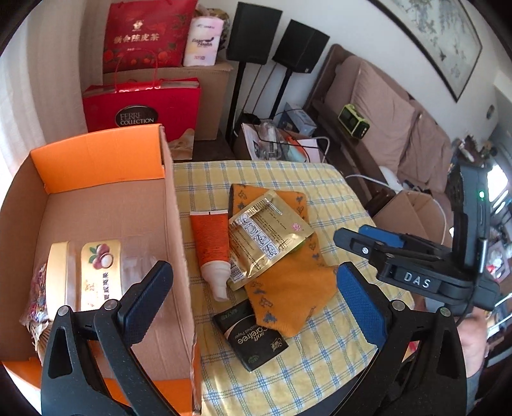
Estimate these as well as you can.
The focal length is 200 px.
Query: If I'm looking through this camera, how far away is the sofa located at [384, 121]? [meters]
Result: 0.777 m, roughly.
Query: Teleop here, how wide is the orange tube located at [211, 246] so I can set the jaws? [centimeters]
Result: Best guess: 3.8 cm.
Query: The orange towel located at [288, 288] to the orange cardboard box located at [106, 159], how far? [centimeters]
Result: 29.1 cm
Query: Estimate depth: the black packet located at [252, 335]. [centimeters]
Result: 17.0 cm, roughly.
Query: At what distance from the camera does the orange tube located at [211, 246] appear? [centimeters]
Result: Estimated at 21.9 cm.
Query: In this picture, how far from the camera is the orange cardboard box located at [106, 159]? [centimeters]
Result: 21.9 cm.
